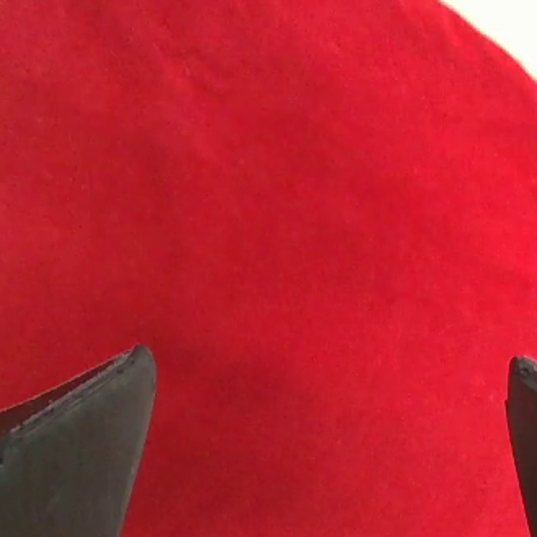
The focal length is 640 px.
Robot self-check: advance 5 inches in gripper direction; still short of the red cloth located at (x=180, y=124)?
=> Yes
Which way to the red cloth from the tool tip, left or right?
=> Left
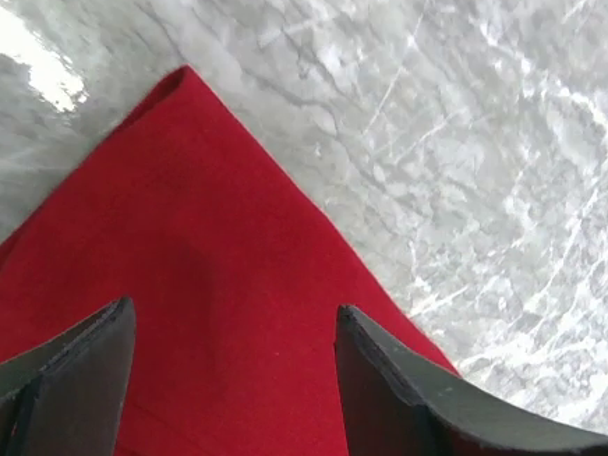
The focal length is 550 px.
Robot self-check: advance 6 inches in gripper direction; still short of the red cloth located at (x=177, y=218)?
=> No
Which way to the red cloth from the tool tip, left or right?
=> Left
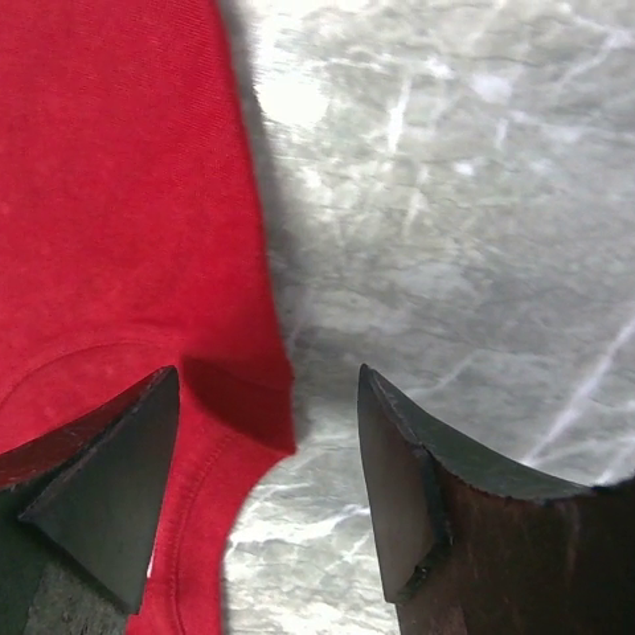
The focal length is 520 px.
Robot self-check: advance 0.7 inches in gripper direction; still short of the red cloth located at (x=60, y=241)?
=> Yes
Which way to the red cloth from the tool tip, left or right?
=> Left
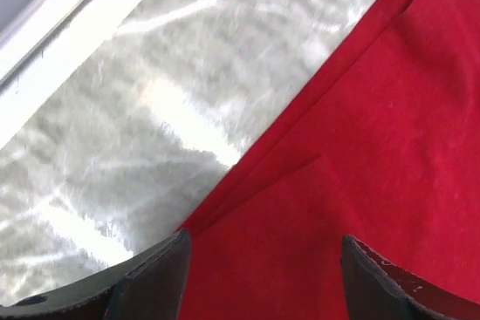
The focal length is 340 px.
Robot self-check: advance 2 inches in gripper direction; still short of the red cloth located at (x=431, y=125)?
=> Yes
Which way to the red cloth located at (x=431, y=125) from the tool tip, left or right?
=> Right
